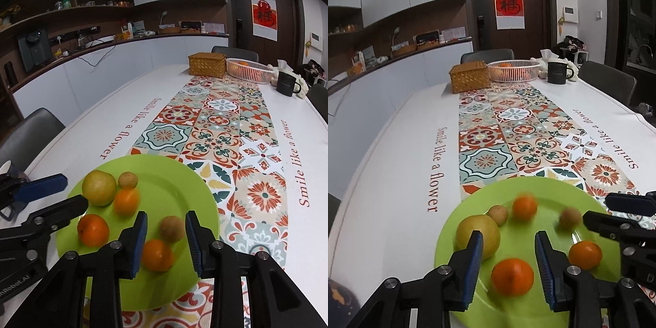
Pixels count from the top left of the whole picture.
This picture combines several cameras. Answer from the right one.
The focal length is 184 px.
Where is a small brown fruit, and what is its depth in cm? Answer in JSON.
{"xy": [498, 214], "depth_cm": 21.5}
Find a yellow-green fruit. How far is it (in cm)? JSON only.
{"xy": [489, 233], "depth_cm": 18.1}
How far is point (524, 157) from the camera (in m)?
0.329
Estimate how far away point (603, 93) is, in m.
0.607
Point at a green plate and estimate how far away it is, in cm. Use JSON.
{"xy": [525, 315], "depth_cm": 15.1}
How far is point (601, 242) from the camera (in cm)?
19.1
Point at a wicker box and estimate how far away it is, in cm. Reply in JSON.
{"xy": [469, 76], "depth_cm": 60.1}
